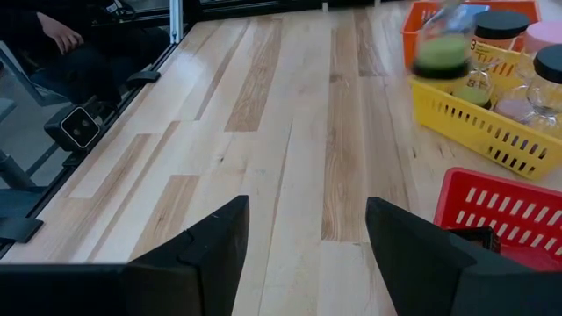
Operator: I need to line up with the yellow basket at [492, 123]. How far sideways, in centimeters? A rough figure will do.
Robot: right: 17 cm
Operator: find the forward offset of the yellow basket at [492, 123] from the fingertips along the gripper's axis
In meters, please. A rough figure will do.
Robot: about 0.15 m
